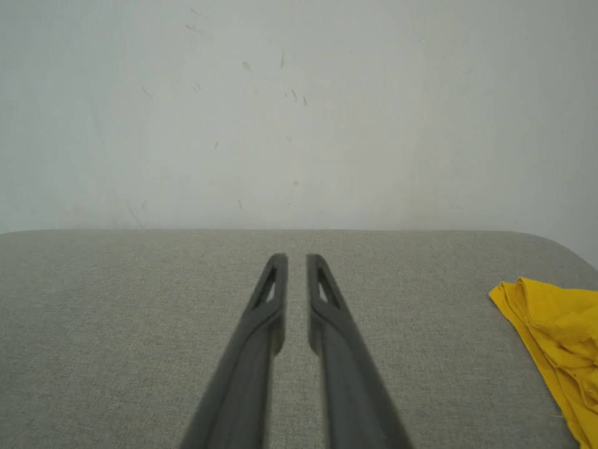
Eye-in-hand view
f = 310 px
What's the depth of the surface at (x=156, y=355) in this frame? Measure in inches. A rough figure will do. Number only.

11

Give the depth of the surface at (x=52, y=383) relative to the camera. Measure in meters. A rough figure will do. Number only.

0.26

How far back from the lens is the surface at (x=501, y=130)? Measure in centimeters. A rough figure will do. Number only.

52

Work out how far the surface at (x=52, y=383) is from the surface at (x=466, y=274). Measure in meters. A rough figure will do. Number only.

0.44

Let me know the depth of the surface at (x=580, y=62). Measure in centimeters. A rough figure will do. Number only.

45

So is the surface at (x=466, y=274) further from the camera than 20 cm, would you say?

Yes.

